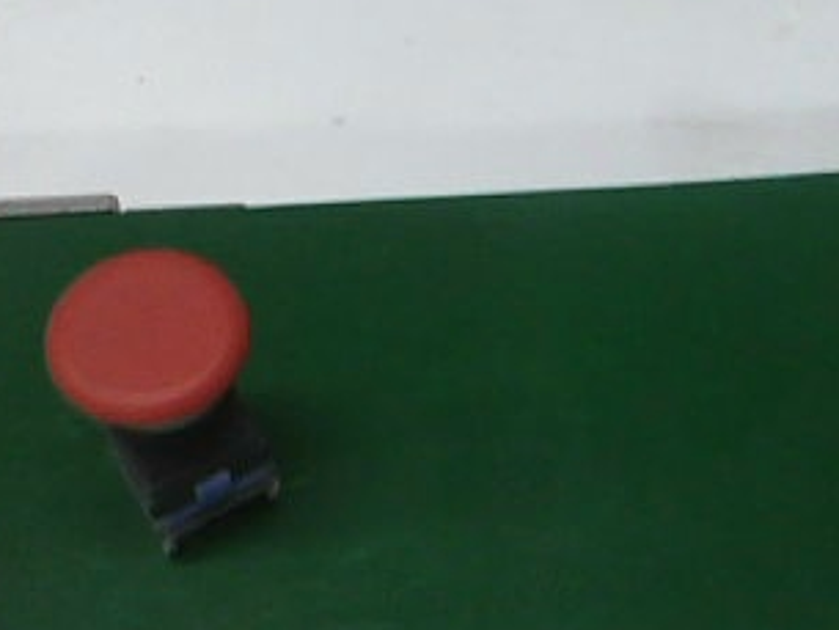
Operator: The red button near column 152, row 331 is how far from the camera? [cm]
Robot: 25.8
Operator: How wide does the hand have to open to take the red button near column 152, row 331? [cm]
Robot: 3.8
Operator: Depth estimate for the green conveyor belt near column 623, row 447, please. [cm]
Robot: 32.7
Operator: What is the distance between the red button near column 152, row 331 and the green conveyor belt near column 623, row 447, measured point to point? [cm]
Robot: 12.4
